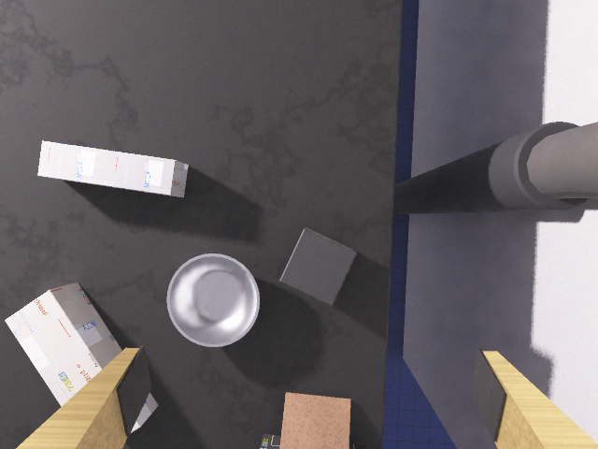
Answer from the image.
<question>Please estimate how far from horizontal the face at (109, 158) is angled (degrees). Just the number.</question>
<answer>0</answer>
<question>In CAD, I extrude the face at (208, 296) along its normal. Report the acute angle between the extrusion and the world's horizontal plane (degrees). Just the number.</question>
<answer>90</answer>
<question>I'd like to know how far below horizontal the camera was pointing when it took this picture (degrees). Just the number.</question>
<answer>87</answer>
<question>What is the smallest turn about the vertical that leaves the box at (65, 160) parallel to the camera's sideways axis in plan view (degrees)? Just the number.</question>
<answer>8</answer>
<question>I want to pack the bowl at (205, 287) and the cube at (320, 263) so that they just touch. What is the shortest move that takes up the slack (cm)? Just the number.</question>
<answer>2.6</answer>
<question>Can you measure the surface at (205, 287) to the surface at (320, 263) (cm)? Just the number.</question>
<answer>13.9</answer>
